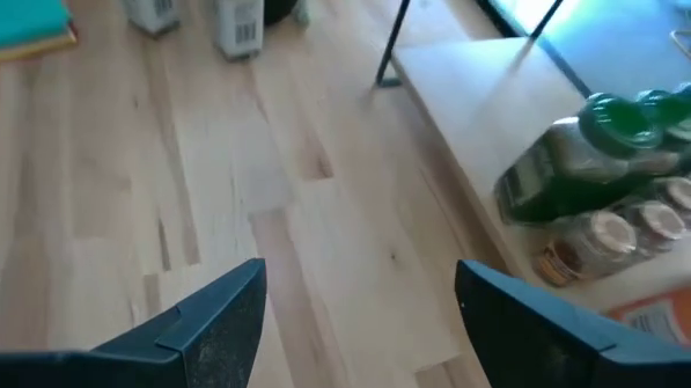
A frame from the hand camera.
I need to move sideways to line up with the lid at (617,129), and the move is 0.169 m right.
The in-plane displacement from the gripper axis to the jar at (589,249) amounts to 0.163 m right and 0.056 m down.
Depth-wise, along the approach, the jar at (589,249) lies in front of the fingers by 0.126 m.
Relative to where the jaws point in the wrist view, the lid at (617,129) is 0.022 m up.
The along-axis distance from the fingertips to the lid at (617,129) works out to 0.137 m.
